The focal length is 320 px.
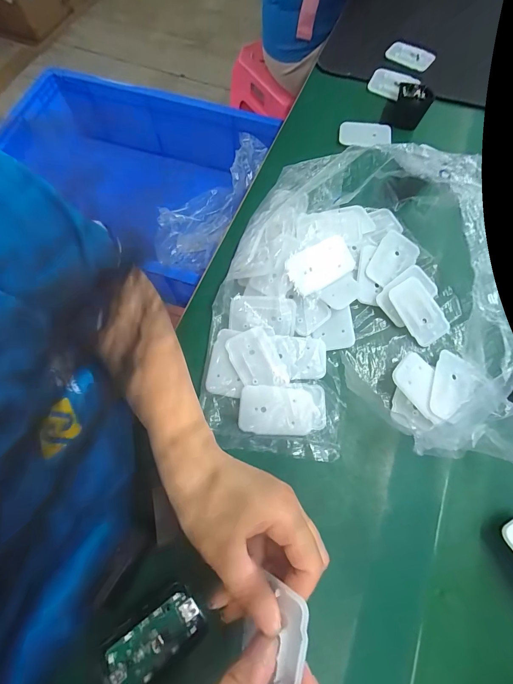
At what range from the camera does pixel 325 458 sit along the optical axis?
297mm

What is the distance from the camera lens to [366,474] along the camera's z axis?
0.961 feet

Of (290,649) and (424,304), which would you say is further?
(424,304)

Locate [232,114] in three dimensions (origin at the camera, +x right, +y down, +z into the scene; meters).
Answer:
(-0.048, -0.446, 0.627)

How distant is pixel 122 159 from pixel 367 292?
76.0 cm

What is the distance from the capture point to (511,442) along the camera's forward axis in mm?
267

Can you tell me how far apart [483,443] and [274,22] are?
0.89 metres

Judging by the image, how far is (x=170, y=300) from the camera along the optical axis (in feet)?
1.75

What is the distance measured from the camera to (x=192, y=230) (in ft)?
2.09

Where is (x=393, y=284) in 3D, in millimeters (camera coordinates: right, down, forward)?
(147, -62, 344)

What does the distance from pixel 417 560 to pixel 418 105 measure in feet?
1.71

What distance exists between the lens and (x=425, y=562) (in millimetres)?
277

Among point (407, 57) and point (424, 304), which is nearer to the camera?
point (424, 304)

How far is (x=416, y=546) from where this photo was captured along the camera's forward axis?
281 mm

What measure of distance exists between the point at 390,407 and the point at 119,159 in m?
0.85

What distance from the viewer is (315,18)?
0.63 m

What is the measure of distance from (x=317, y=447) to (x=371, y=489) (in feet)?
0.19

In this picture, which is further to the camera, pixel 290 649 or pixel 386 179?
pixel 386 179

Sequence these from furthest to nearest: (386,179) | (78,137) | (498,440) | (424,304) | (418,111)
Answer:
(78,137) → (418,111) → (386,179) → (424,304) → (498,440)

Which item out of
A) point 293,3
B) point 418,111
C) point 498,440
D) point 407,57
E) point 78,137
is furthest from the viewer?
point 78,137

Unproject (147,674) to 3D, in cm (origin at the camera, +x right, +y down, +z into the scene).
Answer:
(-7.6, 23.2, 22.4)

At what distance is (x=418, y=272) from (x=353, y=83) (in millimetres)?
331

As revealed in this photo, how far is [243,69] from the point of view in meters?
0.81
